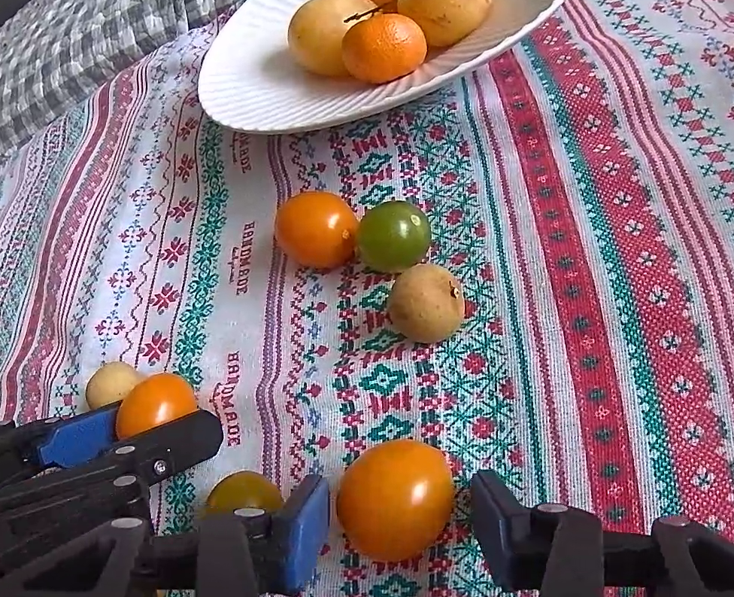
Seen from the camera, the point at <706, 193> lies at a depth of 16.8 cm.
Relative to the camera, the point at <386, 174> sits at a depth of 23.7 cm.
The point at <146, 385> lies at roughly 20.7 cm from the camera.
